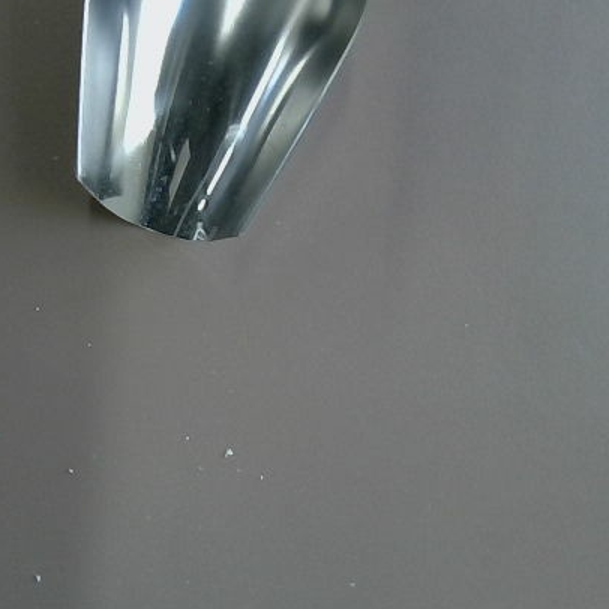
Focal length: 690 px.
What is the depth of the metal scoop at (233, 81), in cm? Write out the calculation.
Actual size ≈ 9.0 cm
Edges: (81, 75), (327, 86)
Apparent size = √((327 - 81)² + (86 - 75)²) = 246 px
Distance = focal length · actual size / apparent size = 690 · 9.0 / 246 = 25.2 cm
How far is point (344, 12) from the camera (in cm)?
24.8
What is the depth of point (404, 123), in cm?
28.0
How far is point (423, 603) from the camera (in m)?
0.306
